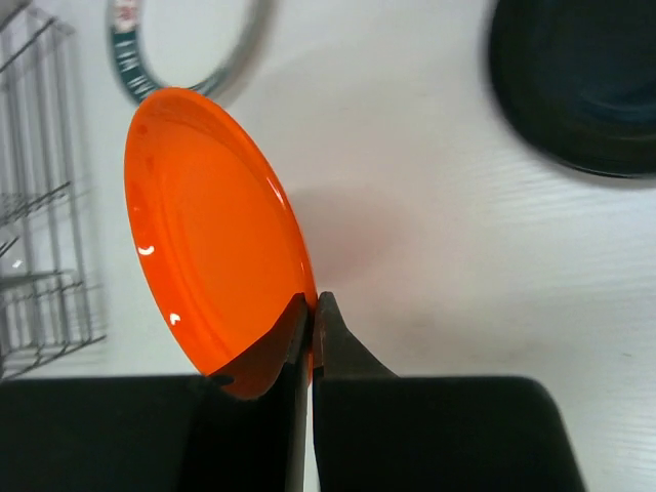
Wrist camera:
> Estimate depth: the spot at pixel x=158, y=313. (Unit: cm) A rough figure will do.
Maybe 40 cm.
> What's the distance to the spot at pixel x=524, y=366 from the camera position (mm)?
About 230 mm.
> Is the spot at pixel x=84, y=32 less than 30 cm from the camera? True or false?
false
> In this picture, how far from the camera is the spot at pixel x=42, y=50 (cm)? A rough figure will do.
That's 50 cm.
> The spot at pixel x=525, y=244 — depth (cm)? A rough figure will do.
It's about 23 cm away.
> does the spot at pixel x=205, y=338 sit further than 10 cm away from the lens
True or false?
true
